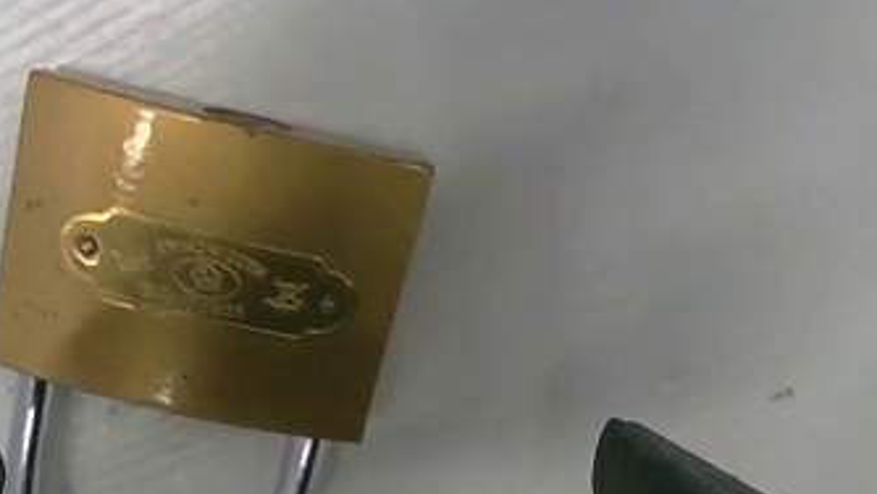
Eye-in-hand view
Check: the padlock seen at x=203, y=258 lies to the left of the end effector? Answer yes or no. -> yes
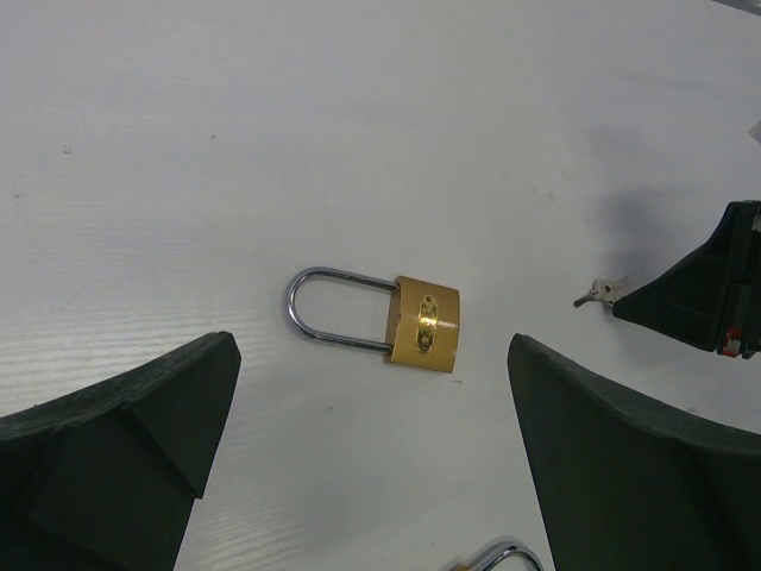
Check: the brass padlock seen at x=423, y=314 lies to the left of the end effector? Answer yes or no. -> no
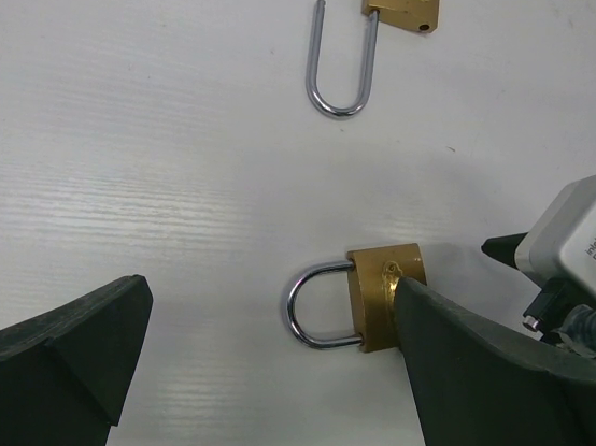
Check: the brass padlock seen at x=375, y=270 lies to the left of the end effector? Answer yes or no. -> no
